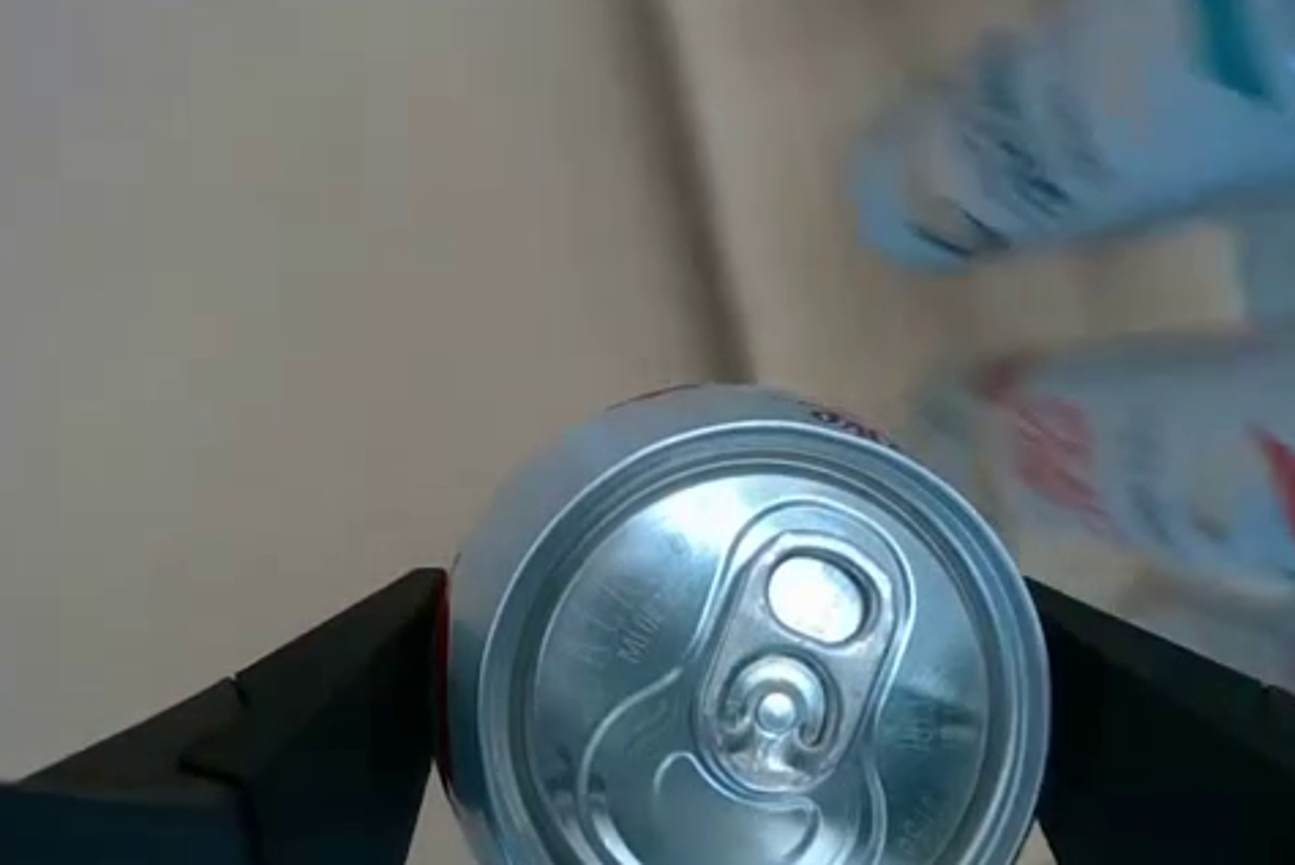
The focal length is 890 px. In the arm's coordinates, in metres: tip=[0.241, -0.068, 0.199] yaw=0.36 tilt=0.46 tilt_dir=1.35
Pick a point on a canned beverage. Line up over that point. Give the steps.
Canned beverage: pixel (742, 680)
Where the gripper would land: (724, 611)
Error right in the picture ≈ -0.008 m, after correcting for the viewing angle (in raw pixels, the point is right of the landing spot)
Error up in the picture ≈ -0.002 m
Picture right, in the arm's axes = (cos(yaw), sin(yaw)) = (cos(0.36), sin(0.36)) = (0.936, 0.352)
Picture up, in the arm's axes = (-sin(yaw), cos(yaw)) = (-0.352, 0.936)
Move = error right * picture right + error up * picture up = -0.008 * (0.936, 0.352) + (-0.002) * (-0.352, 0.936) = (-0.007, -0.005) m
New position = tip + move = (0.241, -0.068) + (-0.007, -0.005) = (0.234, -0.073) m
Distance to move = sqrt((-0.007)^2 + (-0.005)^2) = 0.009 m
Lined up before moving (within 0.02 m)? 0.009 < 0.02, so yes
